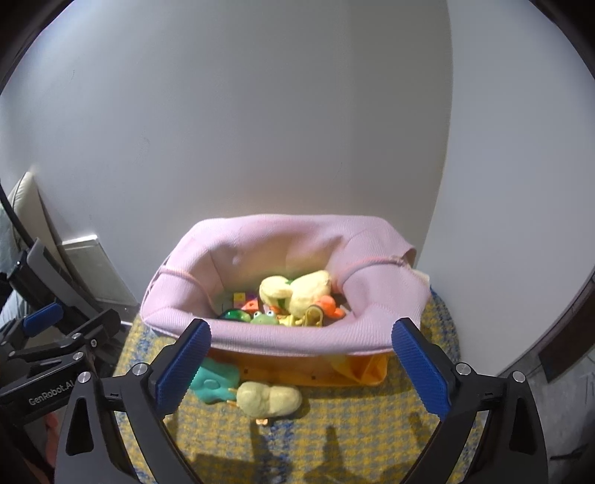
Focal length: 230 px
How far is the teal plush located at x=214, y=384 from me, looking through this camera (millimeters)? Its depth is about 245 millimeters.
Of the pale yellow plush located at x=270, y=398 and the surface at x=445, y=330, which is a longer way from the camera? The surface at x=445, y=330 is the more distant one.
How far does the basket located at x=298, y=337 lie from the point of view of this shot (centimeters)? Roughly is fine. 19 centimeters, roughly.
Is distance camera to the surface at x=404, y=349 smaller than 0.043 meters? No
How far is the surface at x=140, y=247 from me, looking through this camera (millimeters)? Around 524 millimeters.
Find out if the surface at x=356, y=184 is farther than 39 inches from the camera No
